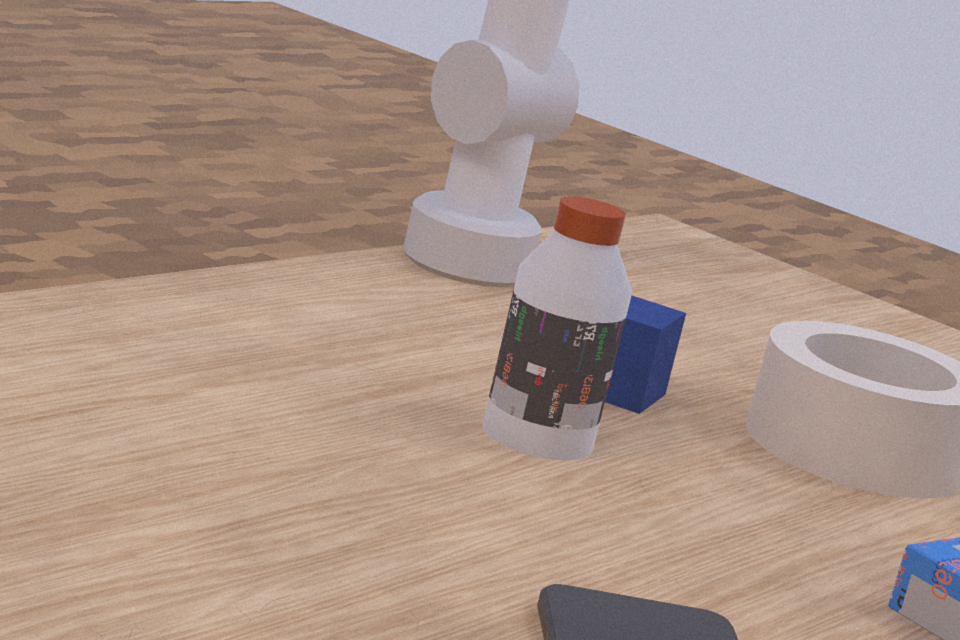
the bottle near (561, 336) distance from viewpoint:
95.2 cm
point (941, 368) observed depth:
107.9 cm
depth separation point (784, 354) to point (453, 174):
17.6 cm
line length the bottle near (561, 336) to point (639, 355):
10.8 cm
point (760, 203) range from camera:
586.1 cm
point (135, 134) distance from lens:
508.2 cm
